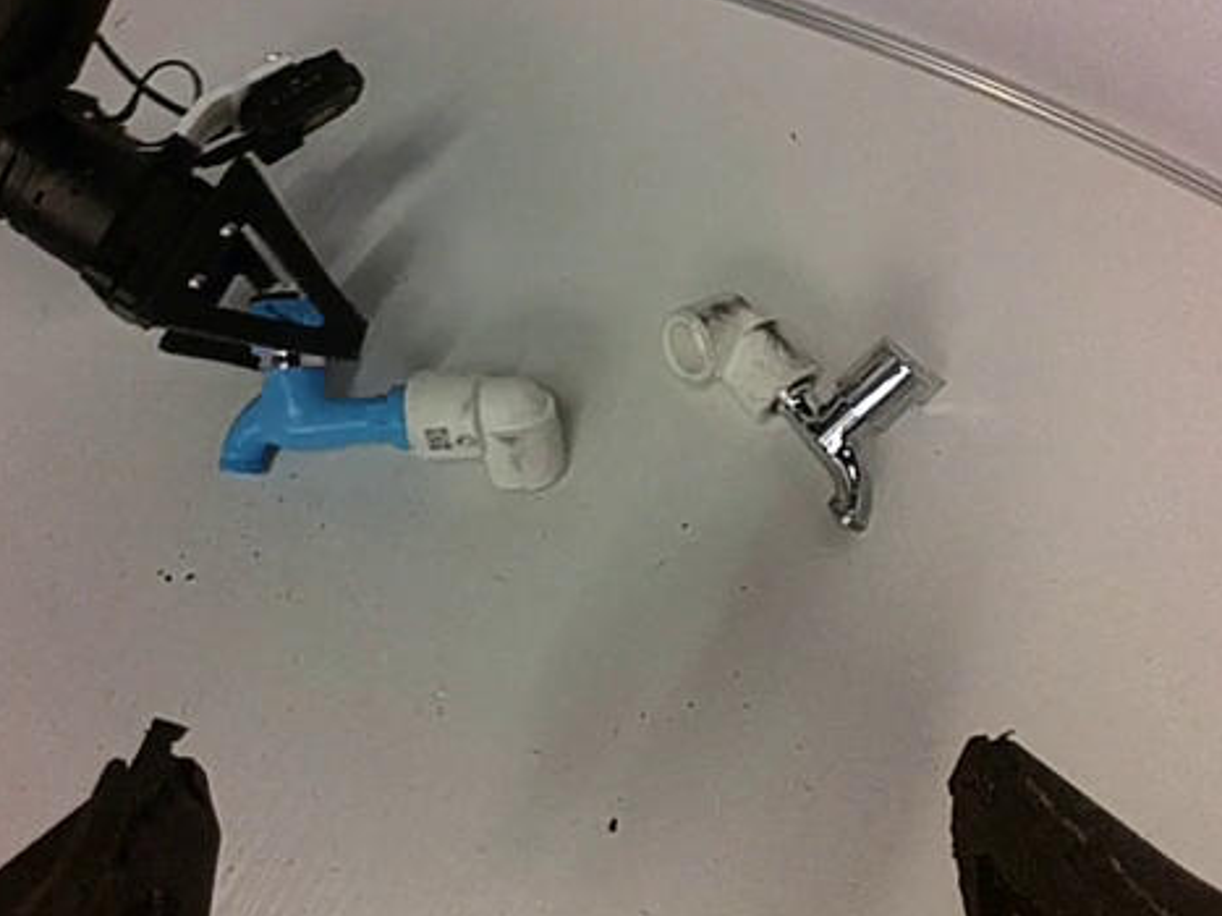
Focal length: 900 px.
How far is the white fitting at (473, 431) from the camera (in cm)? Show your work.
True span ≈ 6.5 cm
Endpoints: (406, 427), (563, 437)
Span in the image = √((563 − 406)² + (437 − 427)²) = 157 px
Depth = focal length × true span ÷ span in the image = 900 × 6.5 ÷ 157 = 37.3 cm
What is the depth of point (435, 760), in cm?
32.4
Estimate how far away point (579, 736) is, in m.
0.328
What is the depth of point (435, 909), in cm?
29.3
